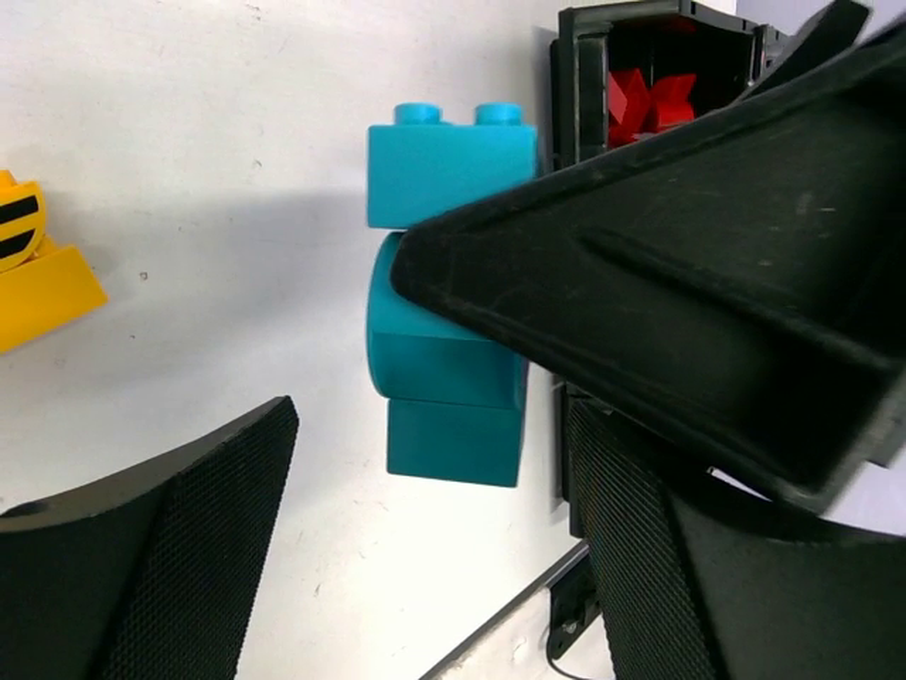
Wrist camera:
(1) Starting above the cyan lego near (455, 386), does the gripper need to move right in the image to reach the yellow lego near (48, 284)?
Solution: no
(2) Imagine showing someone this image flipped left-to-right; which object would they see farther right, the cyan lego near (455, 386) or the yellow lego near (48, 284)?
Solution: the yellow lego
